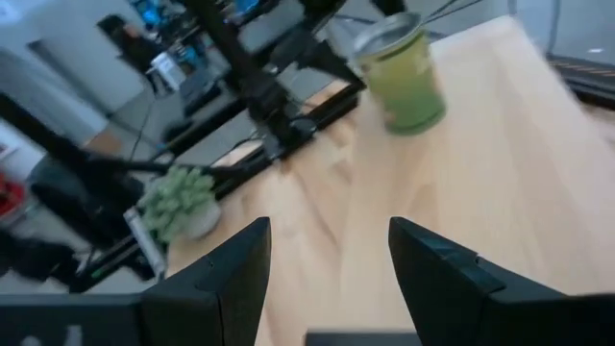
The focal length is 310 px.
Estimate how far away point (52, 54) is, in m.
4.419
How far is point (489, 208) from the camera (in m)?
0.227
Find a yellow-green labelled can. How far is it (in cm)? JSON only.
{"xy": [391, 44], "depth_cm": 28.7}
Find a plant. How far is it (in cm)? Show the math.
Location: (180, 192)
Edges: (146, 226), (201, 175)
Apparent size = √((201 − 146)² + (226 − 175)²) = 75 px
Actual size ≈ 14.0 cm
Depth = focal length × actual size / apparent size = 310 × 14.0 / 75 = 57.9 cm
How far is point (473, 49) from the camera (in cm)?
38.0
